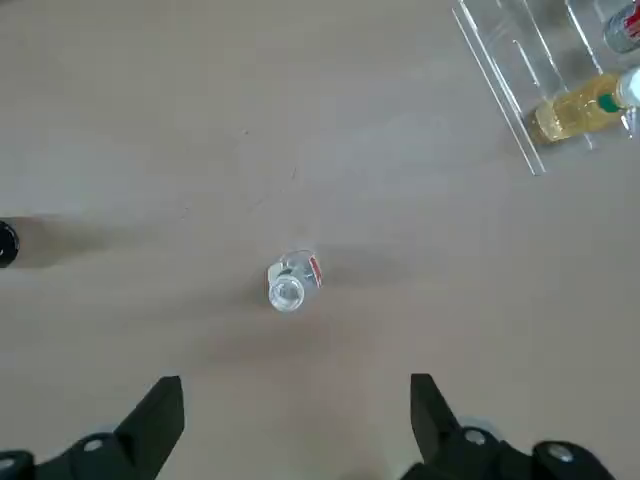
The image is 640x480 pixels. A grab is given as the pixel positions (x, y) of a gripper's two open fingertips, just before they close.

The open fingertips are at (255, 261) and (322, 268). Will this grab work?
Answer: No

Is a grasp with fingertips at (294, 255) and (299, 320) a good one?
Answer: Yes

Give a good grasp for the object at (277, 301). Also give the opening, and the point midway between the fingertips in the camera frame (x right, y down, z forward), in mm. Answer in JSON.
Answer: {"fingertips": [[286, 264], [292, 312]], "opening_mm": 63, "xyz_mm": [-41, 60, 497]}

